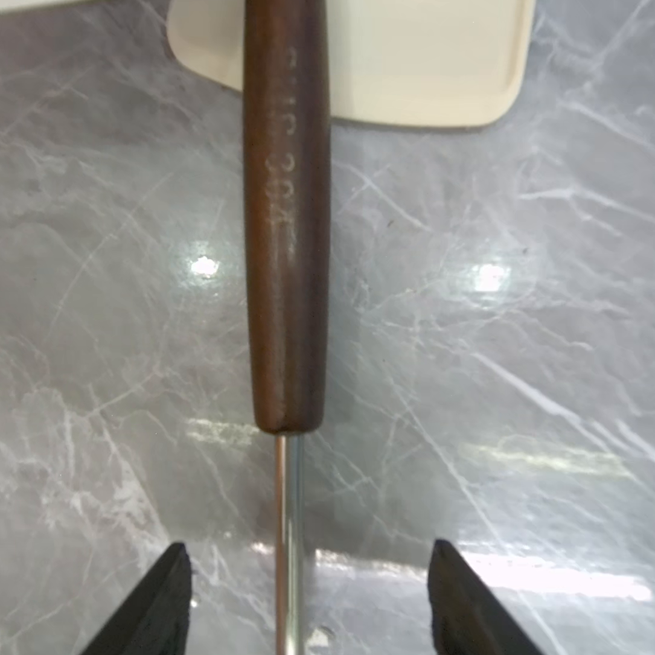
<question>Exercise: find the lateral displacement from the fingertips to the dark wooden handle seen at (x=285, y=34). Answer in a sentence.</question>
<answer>Relative to the jaws, the side-to-side position of the dark wooden handle seen at (x=285, y=34) is 0.6 cm left.</answer>
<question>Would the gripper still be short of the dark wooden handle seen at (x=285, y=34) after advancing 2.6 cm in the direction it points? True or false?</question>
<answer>True.</answer>
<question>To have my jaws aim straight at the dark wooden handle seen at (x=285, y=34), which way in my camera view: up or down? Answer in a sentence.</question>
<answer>To line up on the dark wooden handle seen at (x=285, y=34), the camera view shows the gripper should go up.</answer>
